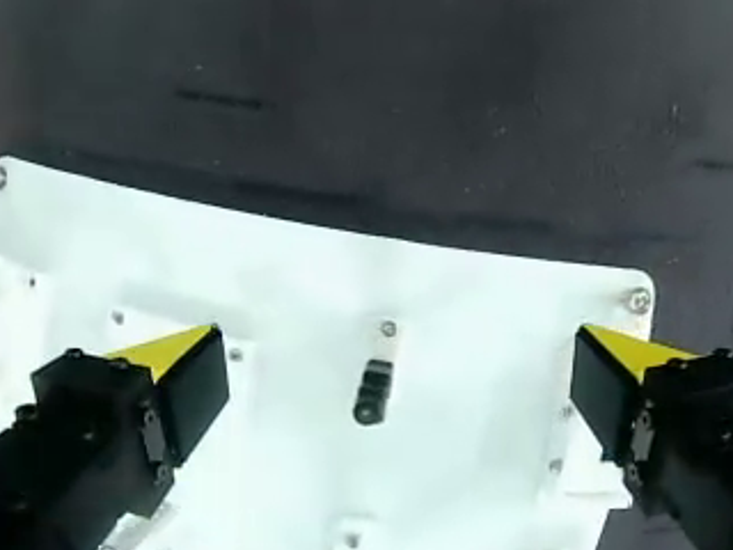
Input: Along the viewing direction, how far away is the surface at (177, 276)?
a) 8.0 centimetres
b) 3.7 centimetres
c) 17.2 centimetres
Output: c
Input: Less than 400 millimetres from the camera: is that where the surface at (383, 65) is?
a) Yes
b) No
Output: a
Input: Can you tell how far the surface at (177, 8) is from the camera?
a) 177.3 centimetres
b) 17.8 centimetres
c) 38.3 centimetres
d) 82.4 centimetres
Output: b
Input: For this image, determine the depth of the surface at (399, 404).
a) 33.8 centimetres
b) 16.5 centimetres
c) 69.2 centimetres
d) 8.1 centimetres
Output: b
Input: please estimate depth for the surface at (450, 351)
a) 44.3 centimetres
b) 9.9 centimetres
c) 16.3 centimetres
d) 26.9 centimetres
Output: c
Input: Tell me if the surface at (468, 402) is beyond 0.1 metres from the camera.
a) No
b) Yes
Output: b
